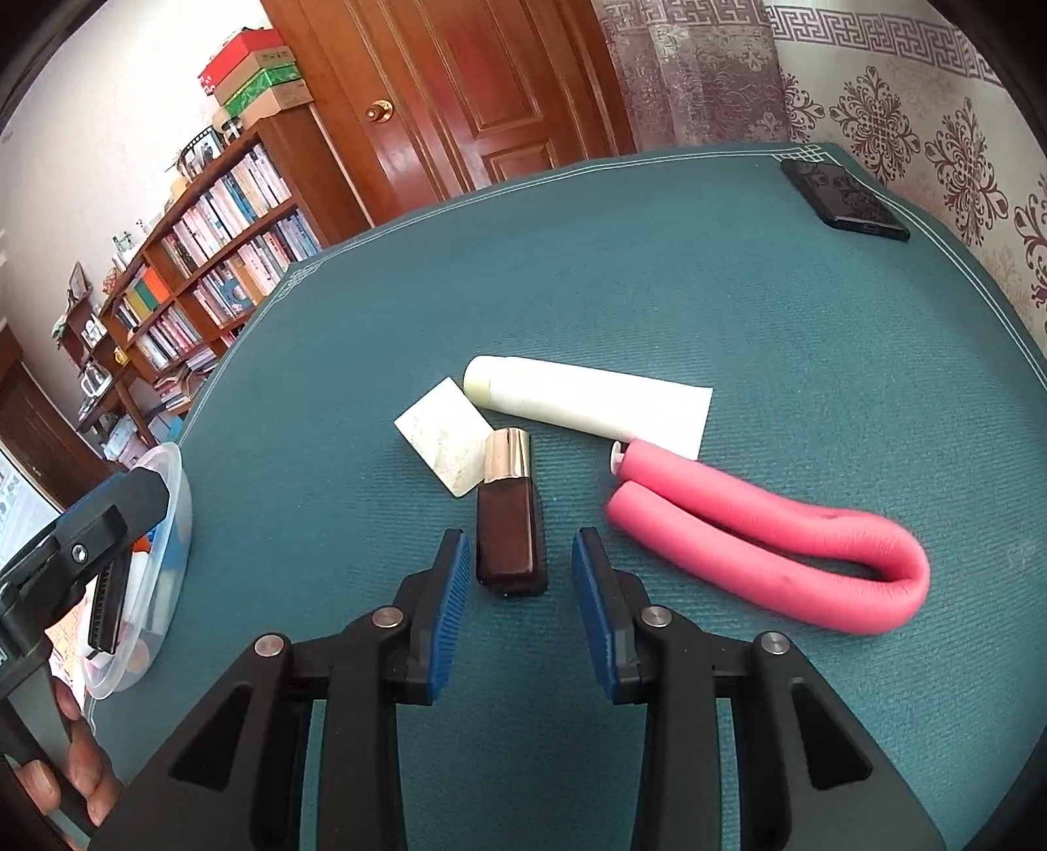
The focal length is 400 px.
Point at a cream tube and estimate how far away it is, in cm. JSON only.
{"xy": [616, 406], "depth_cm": 14.2}
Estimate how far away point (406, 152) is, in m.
0.88
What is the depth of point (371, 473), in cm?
18.5
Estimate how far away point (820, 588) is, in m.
0.08
